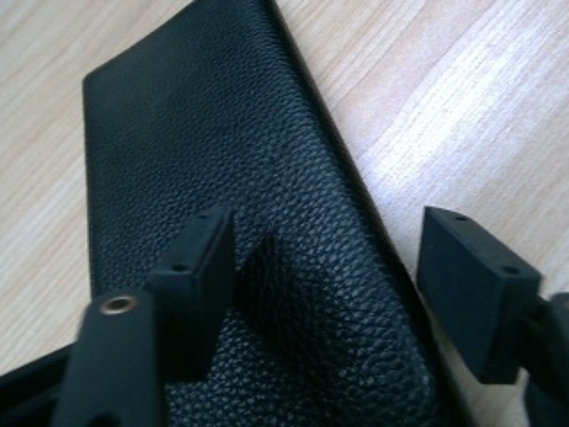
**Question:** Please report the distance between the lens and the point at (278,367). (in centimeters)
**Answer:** 8.7

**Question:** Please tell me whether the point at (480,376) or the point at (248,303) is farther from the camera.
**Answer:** point at (248,303)

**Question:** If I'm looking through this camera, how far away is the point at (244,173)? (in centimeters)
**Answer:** 11.2

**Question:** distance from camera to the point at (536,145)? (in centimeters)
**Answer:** 10.9

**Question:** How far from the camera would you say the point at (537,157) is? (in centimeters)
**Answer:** 10.8

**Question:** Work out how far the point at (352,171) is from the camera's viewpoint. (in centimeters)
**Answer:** 10.1

